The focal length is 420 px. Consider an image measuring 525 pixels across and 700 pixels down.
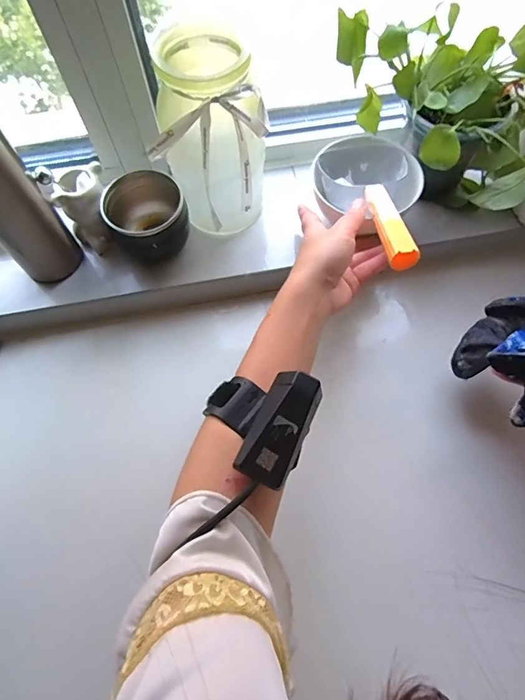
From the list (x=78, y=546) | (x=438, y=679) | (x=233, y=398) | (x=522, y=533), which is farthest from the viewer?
(x=78, y=546)

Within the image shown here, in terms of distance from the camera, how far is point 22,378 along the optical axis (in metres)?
0.468

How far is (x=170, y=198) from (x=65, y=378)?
0.238 m

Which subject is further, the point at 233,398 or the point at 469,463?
the point at 469,463

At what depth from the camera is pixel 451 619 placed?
0.392m

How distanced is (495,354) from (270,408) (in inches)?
8.47

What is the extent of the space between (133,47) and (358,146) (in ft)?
0.778

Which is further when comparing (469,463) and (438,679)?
(469,463)

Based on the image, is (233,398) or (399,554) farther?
(399,554)

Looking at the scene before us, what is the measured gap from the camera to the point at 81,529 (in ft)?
1.564

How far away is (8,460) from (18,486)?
0.030 m

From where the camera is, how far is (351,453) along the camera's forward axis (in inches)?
17.82

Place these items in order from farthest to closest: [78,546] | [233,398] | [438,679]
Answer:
[78,546] → [438,679] → [233,398]

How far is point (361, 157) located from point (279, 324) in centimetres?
24.7

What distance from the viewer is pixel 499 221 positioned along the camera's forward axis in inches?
19.21

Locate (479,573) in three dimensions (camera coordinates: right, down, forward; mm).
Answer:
(209, 216, 409)

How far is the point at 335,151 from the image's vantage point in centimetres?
45.1

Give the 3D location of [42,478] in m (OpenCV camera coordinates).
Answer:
(-0.241, 0.141, 0.463)

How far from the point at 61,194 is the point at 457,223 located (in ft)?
1.421

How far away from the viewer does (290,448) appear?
25.4 centimetres

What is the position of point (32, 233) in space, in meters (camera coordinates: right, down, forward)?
(-0.226, -0.115, 0.415)

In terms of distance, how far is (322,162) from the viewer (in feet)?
1.469

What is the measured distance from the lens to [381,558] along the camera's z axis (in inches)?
16.43
